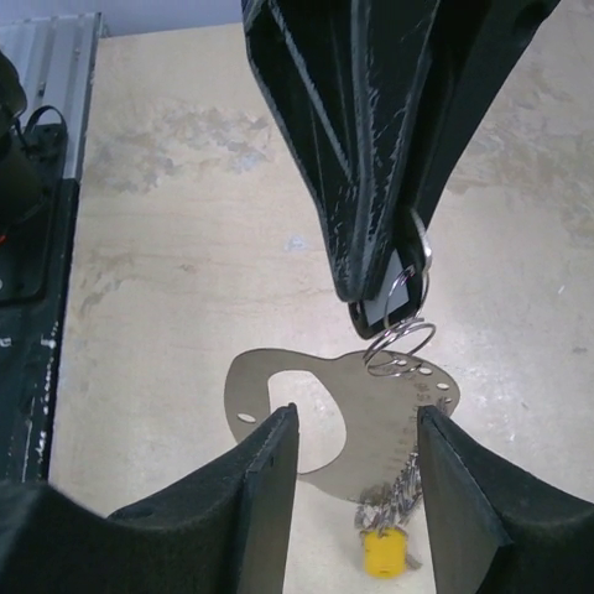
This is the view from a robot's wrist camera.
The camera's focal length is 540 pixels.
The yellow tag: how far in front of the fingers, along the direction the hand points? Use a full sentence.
The yellow tag lies ahead of the gripper tips, along the gripper axis, by 28 millimeters.
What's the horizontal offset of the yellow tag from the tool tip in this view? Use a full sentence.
The side-to-side move that centers the gripper on the yellow tag is 12 millimeters right.
